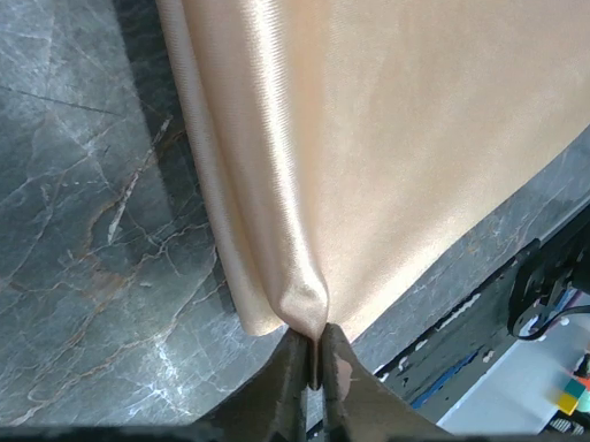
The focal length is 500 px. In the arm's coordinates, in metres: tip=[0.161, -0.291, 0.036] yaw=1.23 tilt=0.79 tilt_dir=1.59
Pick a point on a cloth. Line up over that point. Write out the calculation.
Cloth: at (381, 106)
Where the gripper would land: (275, 307)
Gap right in the picture ≈ 0.048 m
Gap up in the picture ≈ 0.052 m
Picture right, in the arm's axes = (cos(yaw), sin(yaw)) = (cos(1.23), sin(1.23)) = (0.334, 0.942)
Picture up, in the arm's axes = (-sin(yaw), cos(yaw)) = (-0.942, 0.334)
Move = gap right * picture right + gap up * picture up = 0.048 * (0.334, 0.942) + 0.052 * (-0.942, 0.334) = (-0.033, 0.063) m
Target = tip + move = (0.161, -0.291) + (-0.033, 0.063) = (0.128, -0.228) m
Length of the move = sqrt((-0.033)^2 + 0.063^2) = 0.071 m
Lined up to begin with (within 0.02 m)? 0.071 >= 0.02, so no
